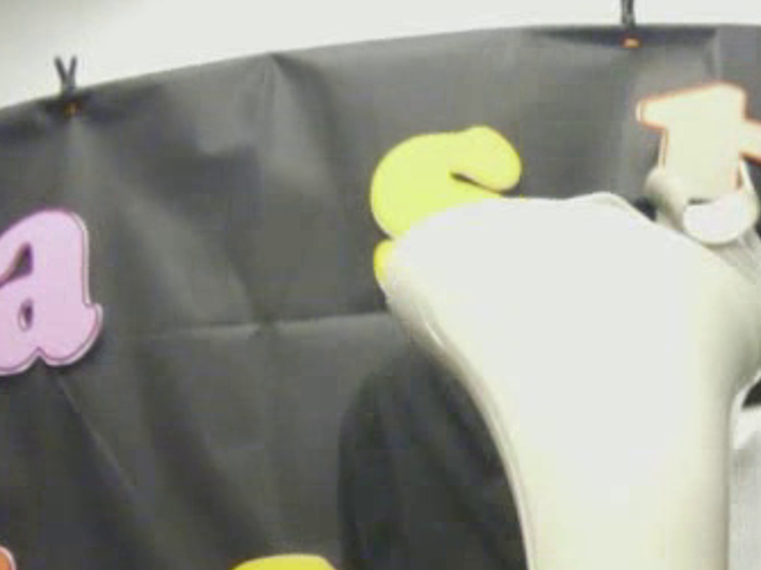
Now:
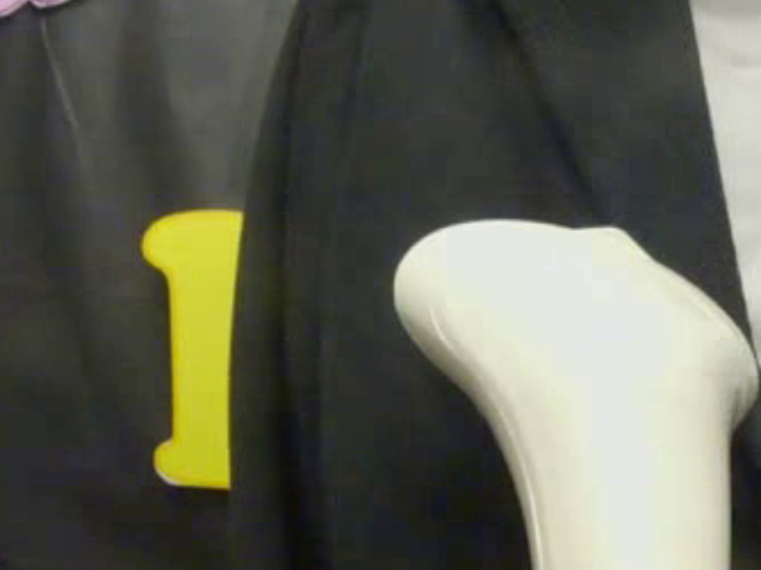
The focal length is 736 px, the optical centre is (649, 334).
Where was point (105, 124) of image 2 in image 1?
[153, 475]
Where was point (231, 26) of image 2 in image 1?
[242, 378]
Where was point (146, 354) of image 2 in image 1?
out of view
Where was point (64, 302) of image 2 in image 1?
out of view
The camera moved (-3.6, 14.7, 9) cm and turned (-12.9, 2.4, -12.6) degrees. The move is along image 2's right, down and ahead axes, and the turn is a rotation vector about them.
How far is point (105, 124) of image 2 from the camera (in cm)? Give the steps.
In image 1: (153, 475)
Lens distortion: too large to triangulate
Depth ≈ 55.2 cm
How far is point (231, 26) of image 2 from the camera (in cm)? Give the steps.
In image 1: (242, 378)
Lens distortion: too large to triangulate
Depth ≈ 58.5 cm
